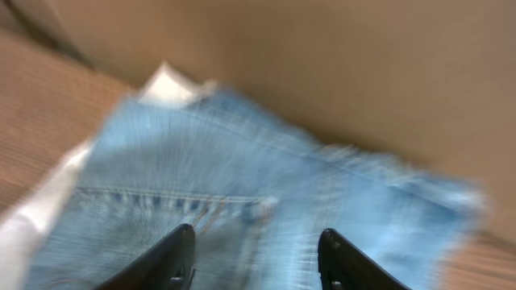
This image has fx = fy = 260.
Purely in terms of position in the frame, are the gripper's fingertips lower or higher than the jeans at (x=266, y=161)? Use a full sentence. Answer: In the frame, the gripper's fingertips appear lower than the jeans at (x=266, y=161).
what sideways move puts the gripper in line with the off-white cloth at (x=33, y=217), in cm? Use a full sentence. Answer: Seen from the wrist camera, the off-white cloth at (x=33, y=217) is offset from the fingertips by 14.6 centimeters left.
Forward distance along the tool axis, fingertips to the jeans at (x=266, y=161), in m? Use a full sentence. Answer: Ignoring sideways offset, the jeans at (x=266, y=161) is ahead of the fingertips along the gripper's pointing direction by 0.071 meters.
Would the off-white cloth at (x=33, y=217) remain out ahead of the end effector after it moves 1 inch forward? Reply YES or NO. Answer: YES.
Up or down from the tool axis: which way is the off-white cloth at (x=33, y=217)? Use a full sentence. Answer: To aim directly at the off-white cloth at (x=33, y=217), the end effector must shift, in its own frame, down.
